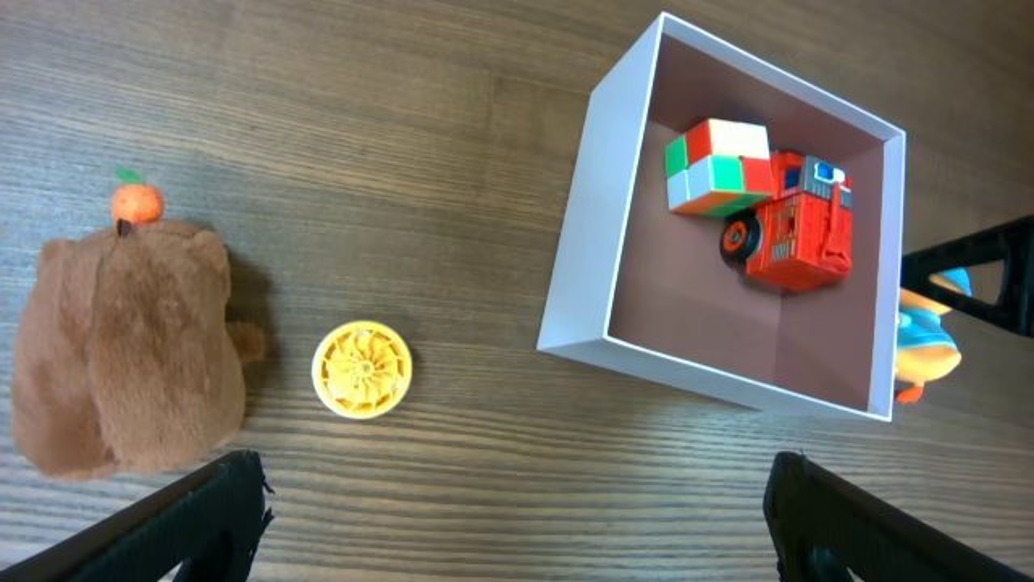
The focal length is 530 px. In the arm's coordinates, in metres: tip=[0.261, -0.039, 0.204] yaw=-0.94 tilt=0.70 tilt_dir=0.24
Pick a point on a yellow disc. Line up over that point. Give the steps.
Yellow disc: pixel (361, 361)
Where the gripper would land: (400, 416)
Gap right in the picture: about -0.025 m
Gap up in the picture: about 0.029 m
Picture right, in the arm's axes = (cos(yaw), sin(yaw)) = (cos(-0.94), sin(-0.94)) = (0.590, -0.808)
Picture up, in the arm's axes = (-sin(yaw), cos(yaw)) = (0.808, 0.590)
Move = gap right * picture right + gap up * picture up = -0.025 * (0.590, -0.808) + 0.029 * (0.808, 0.590) = (0.009, 0.037) m
New position = tip + move = (0.261, -0.039) + (0.009, 0.037) = (0.270, -0.002) m
Length of the move = sqrt(0.009^2 + 0.037^2) = 0.038 m
Lined up already (within 0.02 m)? 0.038 >= 0.02, so no
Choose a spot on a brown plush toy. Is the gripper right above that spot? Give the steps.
Brown plush toy: pixel (131, 353)
Where the gripper would land: (400, 416)
Gap right in the picture: about -0.109 m
Gap up in the picture: about 0.027 m
Picture right, in the arm's axes = (cos(yaw), sin(yaw)) = (cos(-0.94), sin(-0.94)) = (0.590, -0.808)
Picture up, in the arm's axes = (-sin(yaw), cos(yaw)) = (0.808, 0.590)
Move = gap right * picture right + gap up * picture up = -0.109 * (0.590, -0.808) + 0.027 * (0.808, 0.590) = (-0.042, 0.104) m
New position = tip + move = (0.261, -0.039) + (-0.042, 0.104) = (0.219, 0.065) m
Length of the move = sqrt((-0.042)^2 + 0.104^2) = 0.112 m
Lined up (within 0.02 m)? 0.112 >= 0.02, so no
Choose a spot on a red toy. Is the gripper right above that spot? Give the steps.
Red toy: pixel (787, 235)
Where the gripper would land: (400, 416)
Gap right in the picture: about 0.236 m
Gap up in the picture: about 0.116 m
Picture right, in the arm's axes = (cos(yaw), sin(yaw)) = (cos(-0.94), sin(-0.94)) = (0.590, -0.808)
Picture up, in the arm's axes = (-sin(yaw), cos(yaw)) = (0.808, 0.590)
Move = gap right * picture right + gap up * picture up = 0.236 * (0.590, -0.808) + 0.116 * (0.808, 0.590) = (0.233, -0.122) m
New position = tip + move = (0.261, -0.039) + (0.233, -0.122) = (0.494, -0.161) m
Length of the move = sqrt(0.233^2 + (-0.122)^2) = 0.263 m
Lined up (within 0.02 m)? 0.263 >= 0.02, so no
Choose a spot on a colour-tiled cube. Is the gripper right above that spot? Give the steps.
Colour-tiled cube: pixel (716, 159)
Where the gripper would land: (400, 416)
Gap right in the picture: about 0.189 m
Gap up in the picture: about 0.164 m
Picture right, in the arm's axes = (cos(yaw), sin(yaw)) = (cos(-0.94), sin(-0.94)) = (0.590, -0.808)
Picture up, in the arm's axes = (-sin(yaw), cos(yaw)) = (0.808, 0.590)
Move = gap right * picture right + gap up * picture up = 0.189 * (0.590, -0.808) + 0.164 * (0.808, 0.590) = (0.244, -0.056) m
New position = tip + move = (0.261, -0.039) + (0.244, -0.056) = (0.505, -0.095) m
Length of the move = sqrt(0.244^2 + (-0.056)^2) = 0.250 m
Lined up (within 0.02 m)? 0.250 >= 0.02, so no
